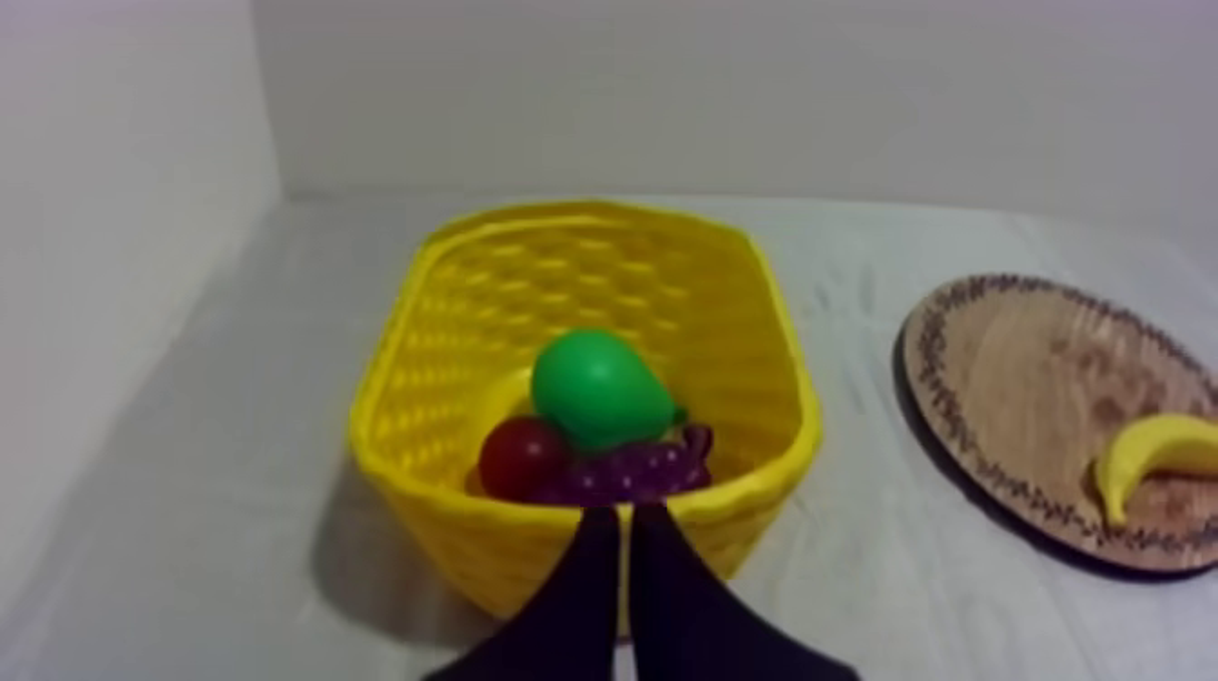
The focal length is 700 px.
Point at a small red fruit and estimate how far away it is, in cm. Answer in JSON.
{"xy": [526, 457], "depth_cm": 32.3}
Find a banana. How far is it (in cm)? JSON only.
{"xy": [1164, 442], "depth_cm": 32.9}
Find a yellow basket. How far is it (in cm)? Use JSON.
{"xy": [530, 270], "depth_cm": 39.9}
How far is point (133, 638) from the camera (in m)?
0.270
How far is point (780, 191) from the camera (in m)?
0.649
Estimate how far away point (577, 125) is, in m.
0.621
